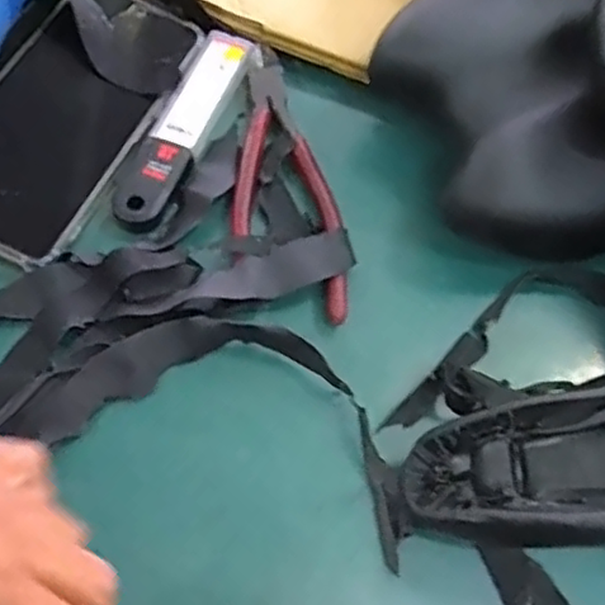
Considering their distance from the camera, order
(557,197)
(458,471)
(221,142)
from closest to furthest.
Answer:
(458,471) < (557,197) < (221,142)

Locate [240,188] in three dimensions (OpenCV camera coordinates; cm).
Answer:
(-3.1, -5.7, 36.8)

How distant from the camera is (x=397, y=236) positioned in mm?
374

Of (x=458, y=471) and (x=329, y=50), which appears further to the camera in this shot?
(x=329, y=50)

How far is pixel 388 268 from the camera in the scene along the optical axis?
0.36 metres

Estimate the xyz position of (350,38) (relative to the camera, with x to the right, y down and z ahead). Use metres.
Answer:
(0.026, -0.145, 0.411)

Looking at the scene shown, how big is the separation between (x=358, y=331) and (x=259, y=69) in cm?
16.0

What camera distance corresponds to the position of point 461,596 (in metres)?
0.29

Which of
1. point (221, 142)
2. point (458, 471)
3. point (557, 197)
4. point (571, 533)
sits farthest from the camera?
point (221, 142)

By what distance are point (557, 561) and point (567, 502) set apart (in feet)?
0.17

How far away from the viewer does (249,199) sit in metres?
0.36

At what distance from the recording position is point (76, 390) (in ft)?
1.03

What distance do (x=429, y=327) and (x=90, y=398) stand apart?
15.6 cm

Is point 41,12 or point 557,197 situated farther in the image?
point 41,12

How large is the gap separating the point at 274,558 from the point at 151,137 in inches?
8.34

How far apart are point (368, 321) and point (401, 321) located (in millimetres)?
15

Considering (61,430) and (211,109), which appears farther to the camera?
(211,109)

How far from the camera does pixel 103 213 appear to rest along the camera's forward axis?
362mm

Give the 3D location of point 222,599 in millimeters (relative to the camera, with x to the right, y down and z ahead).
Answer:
(-31, 116, 288)

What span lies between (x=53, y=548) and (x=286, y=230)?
185mm

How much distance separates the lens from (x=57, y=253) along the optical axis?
34.5 cm

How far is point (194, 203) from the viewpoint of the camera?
36.5 centimetres

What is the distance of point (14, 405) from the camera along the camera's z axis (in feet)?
1.02
